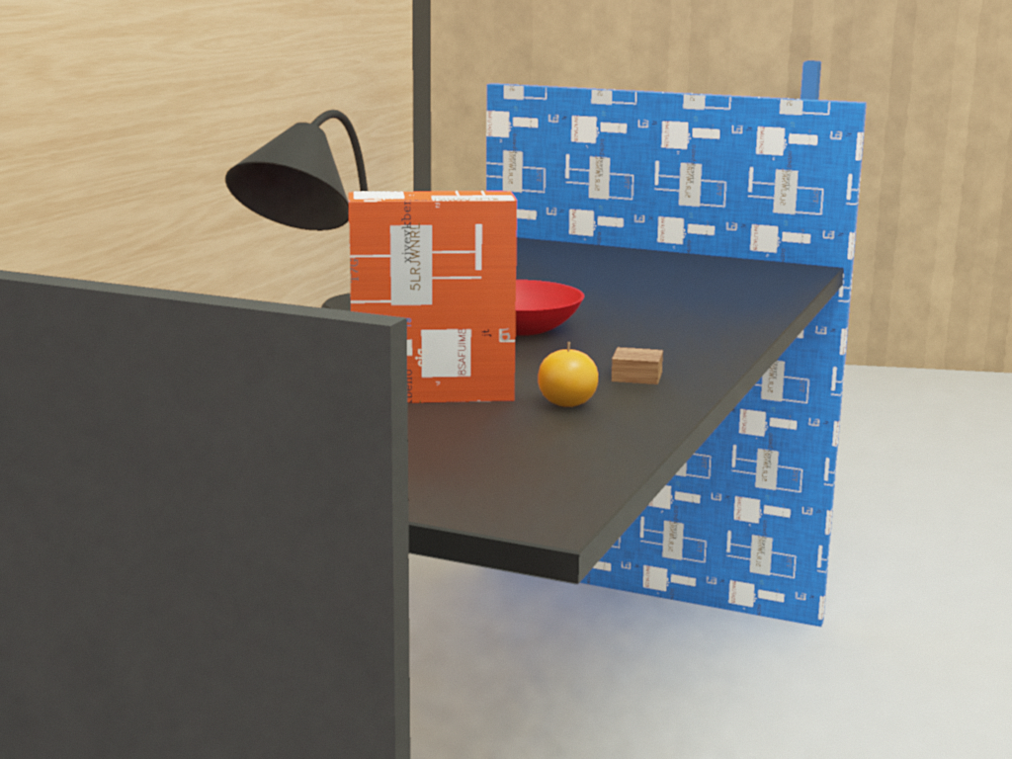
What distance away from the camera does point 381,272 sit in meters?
1.516

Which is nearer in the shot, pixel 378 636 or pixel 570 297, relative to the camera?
pixel 378 636

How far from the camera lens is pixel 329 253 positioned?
2272 mm

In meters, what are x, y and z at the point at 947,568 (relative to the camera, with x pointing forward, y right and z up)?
(2.649, 0.804, -0.345)

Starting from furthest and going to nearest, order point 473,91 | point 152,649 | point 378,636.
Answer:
point 473,91
point 152,649
point 378,636

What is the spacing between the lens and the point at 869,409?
3552 millimetres

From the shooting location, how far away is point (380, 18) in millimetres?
2334

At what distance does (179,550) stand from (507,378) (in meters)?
0.710

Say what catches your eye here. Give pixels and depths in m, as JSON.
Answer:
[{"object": "block", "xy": [636, 366], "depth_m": 1.637}]

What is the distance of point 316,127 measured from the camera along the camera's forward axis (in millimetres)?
1680

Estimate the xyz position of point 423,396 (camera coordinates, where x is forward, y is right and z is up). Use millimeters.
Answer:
(1560, -88, -19)

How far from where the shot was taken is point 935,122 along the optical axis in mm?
3716

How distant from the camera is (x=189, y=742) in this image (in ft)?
3.053

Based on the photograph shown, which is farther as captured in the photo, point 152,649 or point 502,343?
point 502,343

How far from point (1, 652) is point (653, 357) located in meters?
0.867

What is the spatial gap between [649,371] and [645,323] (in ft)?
0.892

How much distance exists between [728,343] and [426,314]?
0.455 m

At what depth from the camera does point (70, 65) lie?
166.1cm
